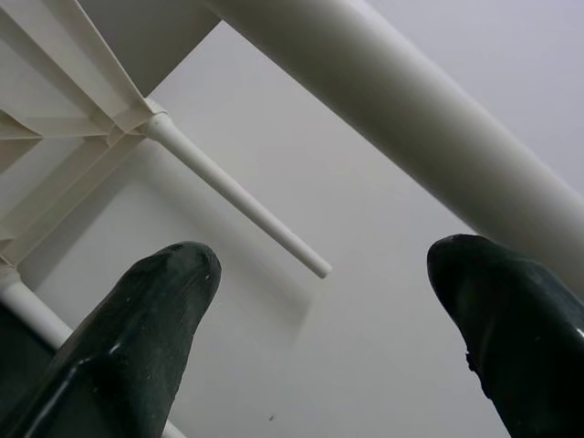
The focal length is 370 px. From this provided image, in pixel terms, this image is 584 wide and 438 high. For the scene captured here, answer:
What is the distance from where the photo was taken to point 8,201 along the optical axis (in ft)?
1.612

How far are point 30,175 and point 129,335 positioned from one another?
54.8 centimetres

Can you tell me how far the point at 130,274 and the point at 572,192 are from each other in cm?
14.1

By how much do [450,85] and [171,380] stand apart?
0.137 m

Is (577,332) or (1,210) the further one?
(1,210)

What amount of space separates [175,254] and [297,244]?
49.7 cm

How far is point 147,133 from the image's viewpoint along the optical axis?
1.976ft

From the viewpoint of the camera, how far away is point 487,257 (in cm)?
7.8

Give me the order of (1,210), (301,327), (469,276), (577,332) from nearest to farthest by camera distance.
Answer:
(577,332)
(469,276)
(1,210)
(301,327)

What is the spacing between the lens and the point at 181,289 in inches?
2.98

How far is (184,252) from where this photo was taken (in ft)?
0.278

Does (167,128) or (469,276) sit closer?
(469,276)

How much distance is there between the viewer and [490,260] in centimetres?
7.7

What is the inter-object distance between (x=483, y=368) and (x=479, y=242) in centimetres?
2.8

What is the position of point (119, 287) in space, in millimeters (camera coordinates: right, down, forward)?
(-32, 13, 68)

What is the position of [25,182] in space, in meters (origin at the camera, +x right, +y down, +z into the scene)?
(-0.359, -0.045, 0.495)

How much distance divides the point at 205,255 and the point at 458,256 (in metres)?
0.062

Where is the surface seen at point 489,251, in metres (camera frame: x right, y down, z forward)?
(0.043, 0.008, 0.080)

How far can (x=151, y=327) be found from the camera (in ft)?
0.209

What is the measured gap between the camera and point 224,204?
66.7 cm

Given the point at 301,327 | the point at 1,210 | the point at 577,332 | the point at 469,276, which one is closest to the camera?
the point at 577,332

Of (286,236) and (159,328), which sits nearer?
(159,328)

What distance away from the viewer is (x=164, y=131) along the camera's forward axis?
0.593m
